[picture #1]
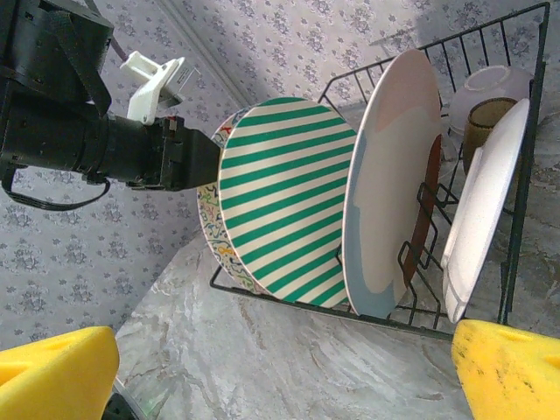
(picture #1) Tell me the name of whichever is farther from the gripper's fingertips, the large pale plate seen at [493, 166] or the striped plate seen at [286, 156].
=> The striped plate.
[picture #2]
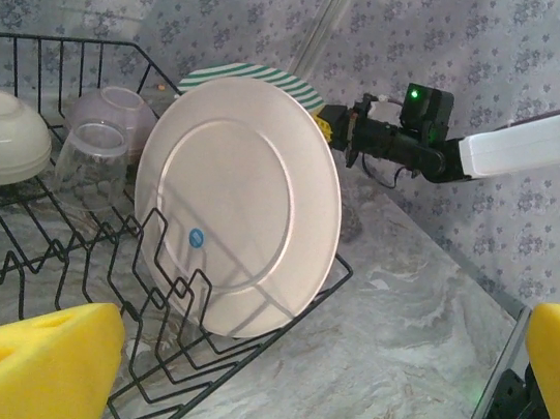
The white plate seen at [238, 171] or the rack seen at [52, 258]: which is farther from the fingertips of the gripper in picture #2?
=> The rack.
